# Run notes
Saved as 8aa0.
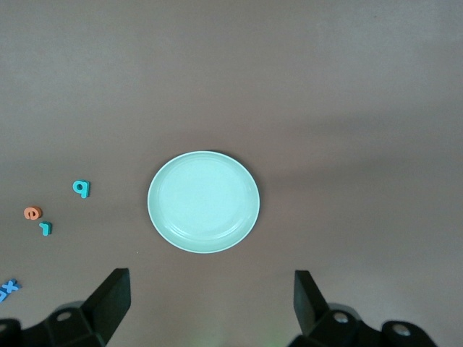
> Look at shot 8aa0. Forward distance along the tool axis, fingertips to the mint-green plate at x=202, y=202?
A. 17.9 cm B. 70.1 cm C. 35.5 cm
C.
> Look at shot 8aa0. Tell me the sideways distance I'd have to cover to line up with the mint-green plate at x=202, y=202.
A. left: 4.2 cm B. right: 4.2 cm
A.
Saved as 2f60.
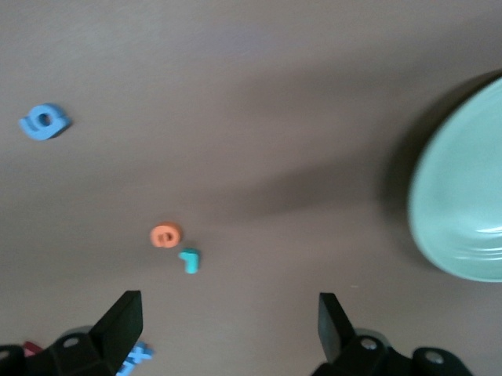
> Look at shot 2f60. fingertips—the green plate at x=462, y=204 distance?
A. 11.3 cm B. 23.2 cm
B.
